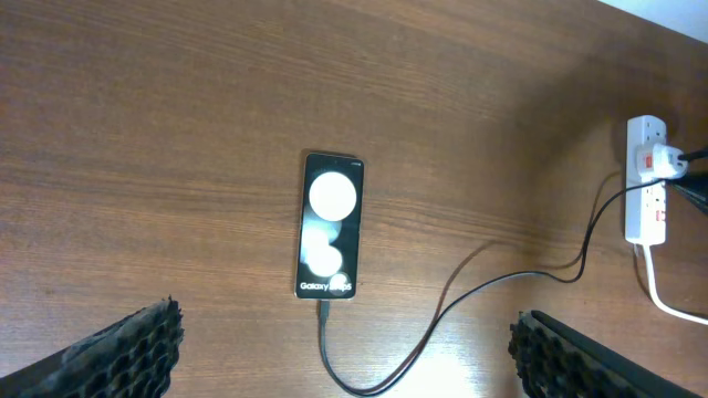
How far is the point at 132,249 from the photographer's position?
1.167ft

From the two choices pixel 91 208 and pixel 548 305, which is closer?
pixel 91 208

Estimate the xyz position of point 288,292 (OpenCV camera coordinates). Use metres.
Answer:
(-0.074, 0.104, 0.400)

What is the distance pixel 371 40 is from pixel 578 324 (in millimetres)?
502

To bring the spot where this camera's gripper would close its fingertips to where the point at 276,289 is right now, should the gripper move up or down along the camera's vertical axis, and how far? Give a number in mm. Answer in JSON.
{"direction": "down", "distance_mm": 65}

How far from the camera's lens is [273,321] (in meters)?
0.39

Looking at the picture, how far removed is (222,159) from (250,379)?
0.781ft

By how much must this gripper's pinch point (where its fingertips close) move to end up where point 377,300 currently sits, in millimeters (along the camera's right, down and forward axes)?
(29, 87, 337)

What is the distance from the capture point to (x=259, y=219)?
1.300 feet

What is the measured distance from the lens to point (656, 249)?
59.3 cm

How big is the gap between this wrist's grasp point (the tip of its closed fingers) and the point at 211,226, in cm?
32.3

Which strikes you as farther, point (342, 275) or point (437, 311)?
point (437, 311)

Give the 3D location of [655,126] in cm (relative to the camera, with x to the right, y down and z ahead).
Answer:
(48.8, -11.8, 57.6)

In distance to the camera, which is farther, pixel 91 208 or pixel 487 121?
pixel 487 121

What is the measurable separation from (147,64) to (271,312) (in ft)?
0.96

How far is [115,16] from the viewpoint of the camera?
36.7 cm

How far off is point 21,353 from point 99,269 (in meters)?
0.09

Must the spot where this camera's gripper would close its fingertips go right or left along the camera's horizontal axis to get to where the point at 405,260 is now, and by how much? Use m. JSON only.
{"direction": "right", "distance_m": 0.064}

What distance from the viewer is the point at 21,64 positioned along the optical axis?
338mm

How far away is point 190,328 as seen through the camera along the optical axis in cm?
36.7

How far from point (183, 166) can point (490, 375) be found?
460 mm

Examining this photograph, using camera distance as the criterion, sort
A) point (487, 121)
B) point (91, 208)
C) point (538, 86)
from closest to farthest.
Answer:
point (91, 208) → point (487, 121) → point (538, 86)

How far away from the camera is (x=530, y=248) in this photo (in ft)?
1.67

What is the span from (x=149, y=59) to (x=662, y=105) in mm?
798

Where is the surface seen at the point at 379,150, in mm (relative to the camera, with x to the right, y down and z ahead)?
(31, -60, 448)

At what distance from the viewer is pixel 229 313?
379 millimetres

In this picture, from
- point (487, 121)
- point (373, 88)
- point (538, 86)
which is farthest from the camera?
point (538, 86)
